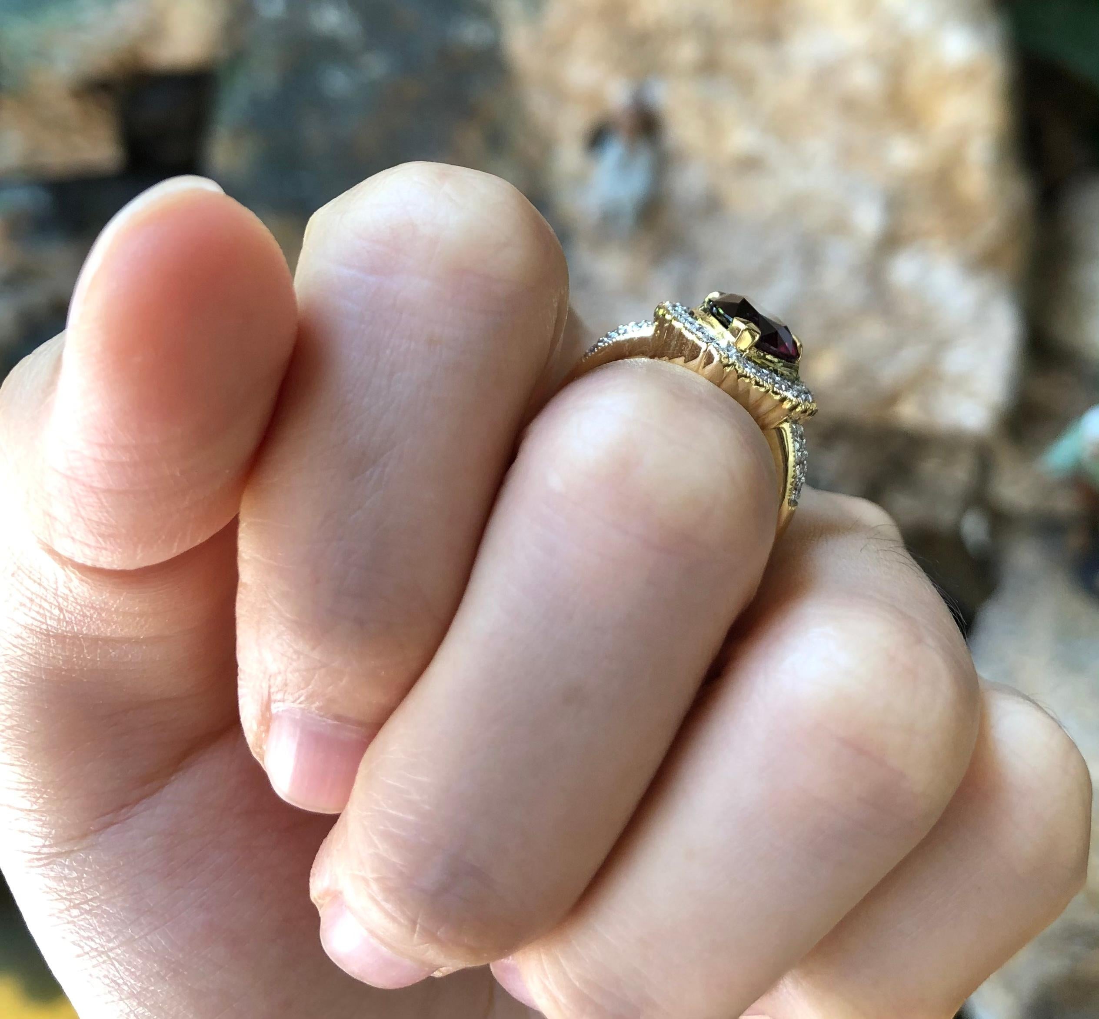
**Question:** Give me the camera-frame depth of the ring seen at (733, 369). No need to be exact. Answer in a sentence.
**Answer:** The depth is 0.09 m.

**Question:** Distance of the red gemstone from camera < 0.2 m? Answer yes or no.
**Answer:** Yes

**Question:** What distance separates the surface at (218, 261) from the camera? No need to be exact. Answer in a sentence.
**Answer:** It's 0.07 m away.

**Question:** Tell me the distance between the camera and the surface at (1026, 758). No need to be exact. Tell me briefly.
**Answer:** Depth: 0.09 m.

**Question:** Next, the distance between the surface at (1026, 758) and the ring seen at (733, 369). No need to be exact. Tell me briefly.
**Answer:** roughly 0.04 m

